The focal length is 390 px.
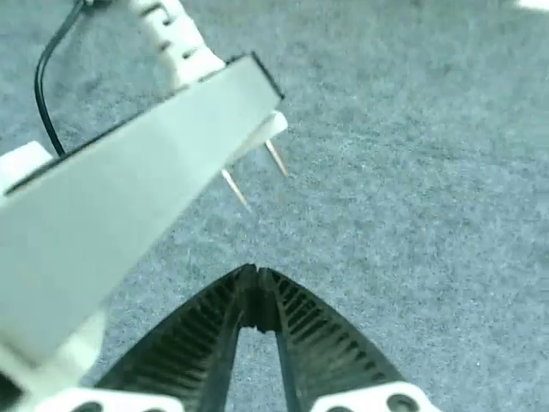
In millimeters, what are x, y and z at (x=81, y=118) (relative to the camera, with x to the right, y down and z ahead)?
(-130, -58, 250)

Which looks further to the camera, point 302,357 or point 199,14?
point 199,14

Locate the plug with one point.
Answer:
(176, 39)

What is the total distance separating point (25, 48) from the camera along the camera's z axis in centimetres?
25.1

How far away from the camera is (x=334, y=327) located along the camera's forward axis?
0.325ft

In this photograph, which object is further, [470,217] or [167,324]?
[470,217]

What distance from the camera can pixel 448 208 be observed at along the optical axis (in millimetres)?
251

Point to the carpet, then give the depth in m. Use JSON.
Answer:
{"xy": [412, 172], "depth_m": 0.252}

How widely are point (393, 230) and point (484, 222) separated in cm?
5.9

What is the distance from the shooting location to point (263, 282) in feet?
0.391

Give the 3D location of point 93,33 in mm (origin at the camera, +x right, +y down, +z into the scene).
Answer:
(-125, -113, 253)

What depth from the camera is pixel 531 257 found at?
249 mm

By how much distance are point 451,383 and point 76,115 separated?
29.4cm

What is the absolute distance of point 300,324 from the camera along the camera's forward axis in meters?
0.100

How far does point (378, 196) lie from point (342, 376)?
0.181 m

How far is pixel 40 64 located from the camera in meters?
0.250

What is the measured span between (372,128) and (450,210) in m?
0.073

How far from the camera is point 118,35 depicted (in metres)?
0.253
